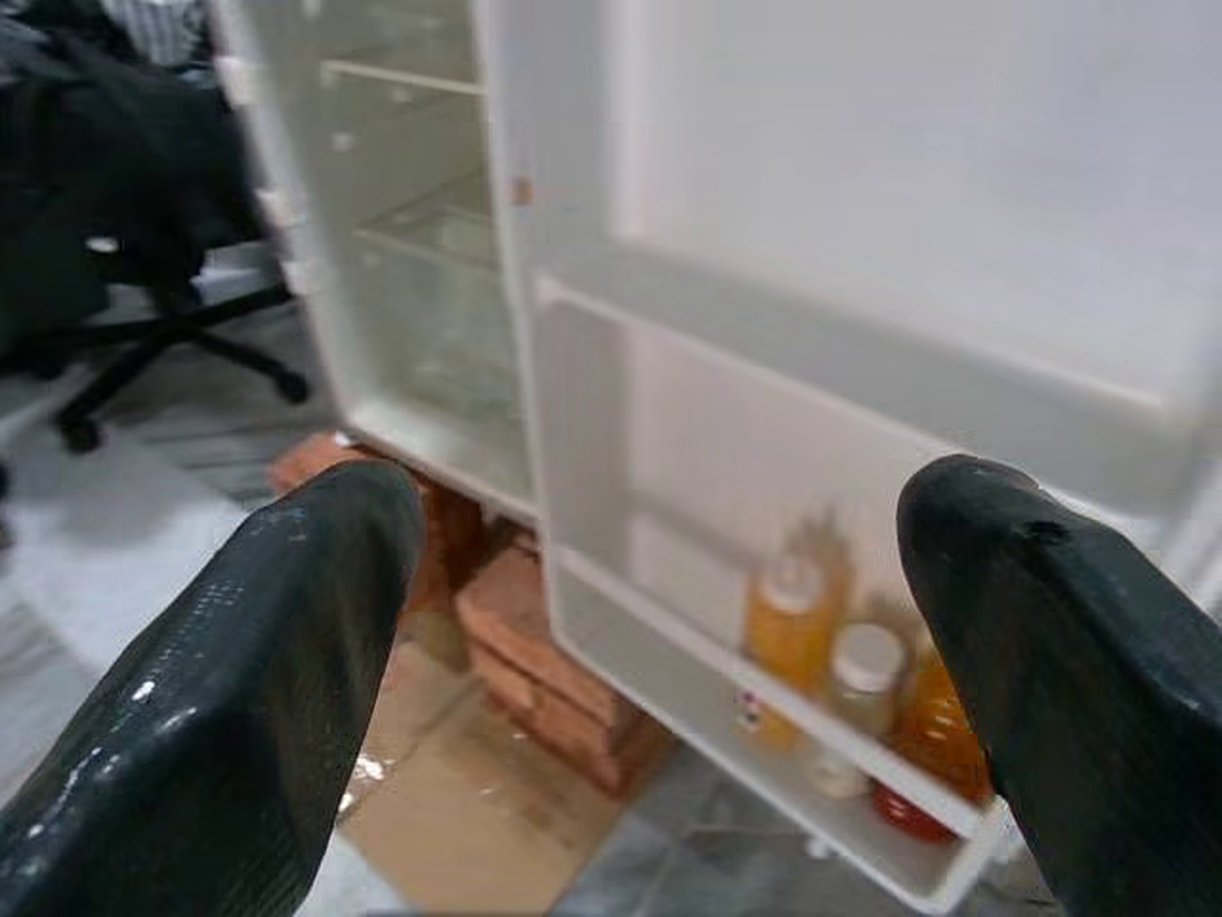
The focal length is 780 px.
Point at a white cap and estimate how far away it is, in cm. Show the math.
Location: (867, 654)
Endpoints: (833, 658), (904, 658)
Apparent size = 904 - 833 = 71 px
True size ≈ 4.1 cm
Distance from the camera = focal length * true size / apparent size = 780 * 4.1 / 71 = 45.0 cm
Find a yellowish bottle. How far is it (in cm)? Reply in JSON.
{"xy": [791, 602], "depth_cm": 48.2}
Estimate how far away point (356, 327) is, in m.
0.912
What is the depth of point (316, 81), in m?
0.743
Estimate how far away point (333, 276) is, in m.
0.859
